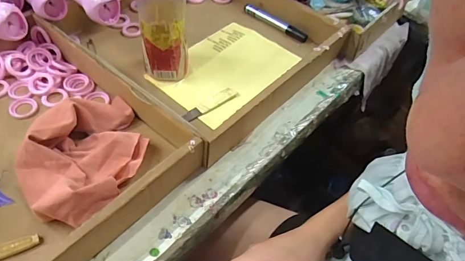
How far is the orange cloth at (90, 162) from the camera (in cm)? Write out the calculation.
Edges: (16, 162), (142, 162)
Physical size across the line of sight ≈ 15.3 cm
Apparent size = 142 − 16 = 126 px
Focal length ≈ 350 px
Depth = focal length × physical size / apparent size = 350 × 15.3 / 126 = 42.5 cm
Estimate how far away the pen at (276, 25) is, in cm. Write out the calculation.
Edges: (244, 6), (307, 40)
Physical size across the line of sight ≈ 13.0 cm
Apparent size = √((307 − 244)² + (40 − 6)²) = 72 px
Depth = focal length × physical size / apparent size = 350 × 13.0 / 72 = 63.2 cm
